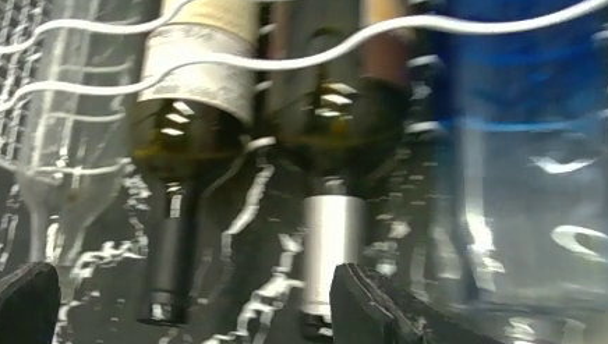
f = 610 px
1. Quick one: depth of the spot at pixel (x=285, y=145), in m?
I'd estimate 0.315 metres.
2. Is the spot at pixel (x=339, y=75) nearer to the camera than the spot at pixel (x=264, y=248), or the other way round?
It looks like the spot at pixel (x=339, y=75) is nearer.
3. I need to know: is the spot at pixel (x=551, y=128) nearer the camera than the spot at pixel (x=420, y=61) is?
Yes.
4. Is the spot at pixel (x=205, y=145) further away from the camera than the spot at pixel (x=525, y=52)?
Yes.
